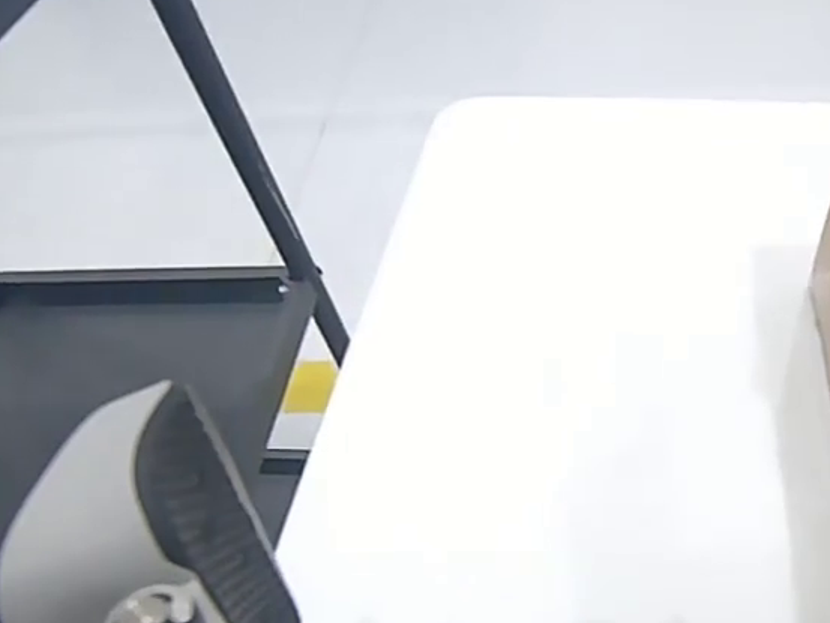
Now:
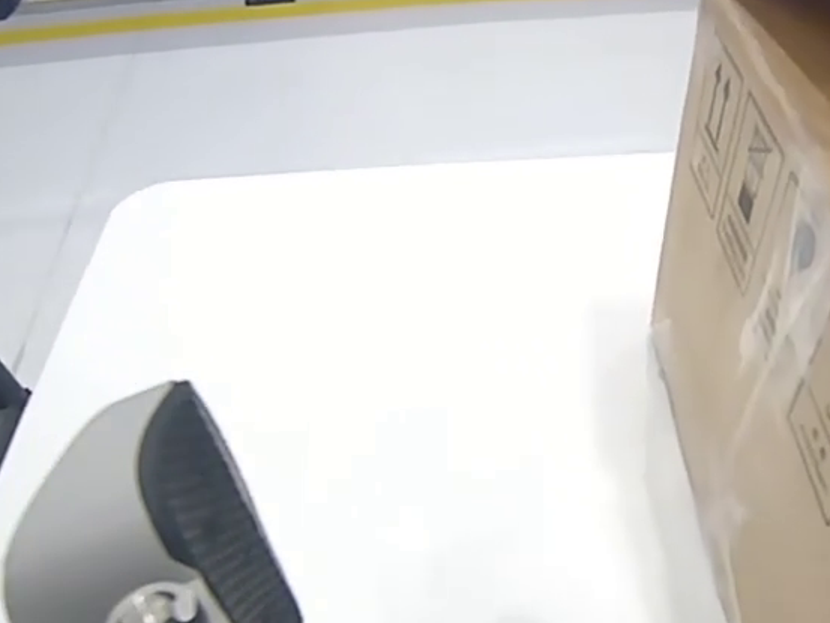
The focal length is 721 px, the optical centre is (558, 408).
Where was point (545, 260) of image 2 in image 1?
[823, 194]
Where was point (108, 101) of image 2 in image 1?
[359, 16]
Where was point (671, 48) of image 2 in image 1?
out of view
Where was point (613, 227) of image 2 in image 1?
out of view
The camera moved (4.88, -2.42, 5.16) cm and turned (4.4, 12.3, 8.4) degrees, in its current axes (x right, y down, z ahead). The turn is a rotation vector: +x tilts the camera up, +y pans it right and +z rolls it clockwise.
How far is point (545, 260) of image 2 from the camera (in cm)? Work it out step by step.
Match in image 1: (823, 194)
Lens distortion: small
With the camera's turn undone = (823, 194) rotated by (-4.4, -12.3, -8.4) degrees = (627, 239)
Shift in x = 627 - 545 = 82 px
Pixels from centre = 627 - 558 = 69 px
Depth = (focal length * move right - pixels from centre * move ahead) / shift = (721 * 4.88 - 69 * 5.16) / 82 = (3518.48 - 356.04) / 82 = 3162.44 / 82 = 38.6 cm
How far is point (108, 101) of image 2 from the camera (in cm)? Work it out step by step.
Match in image 1: (359, 16)
Lens distortion: too large to triangulate
Depth by eye ≈ 164.4 cm
